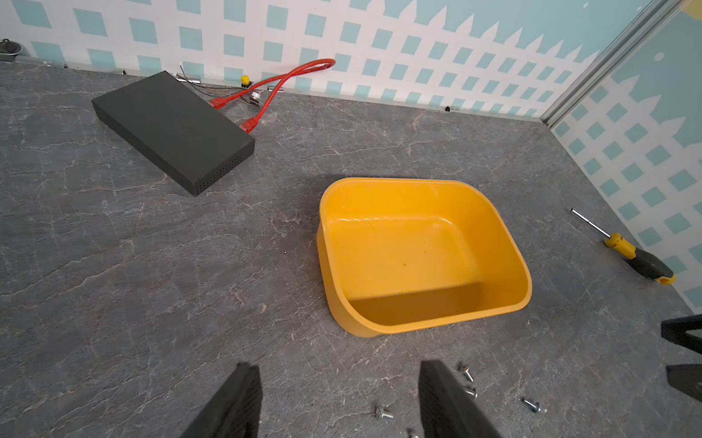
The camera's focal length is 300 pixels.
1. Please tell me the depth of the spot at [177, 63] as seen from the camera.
43.9 cm
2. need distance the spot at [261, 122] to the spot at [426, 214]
27.1 cm
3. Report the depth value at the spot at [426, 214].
43.5 cm
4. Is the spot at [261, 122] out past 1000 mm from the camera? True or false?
False
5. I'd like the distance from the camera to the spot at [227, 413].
7.2 cm
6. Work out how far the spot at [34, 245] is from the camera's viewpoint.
25.7 cm
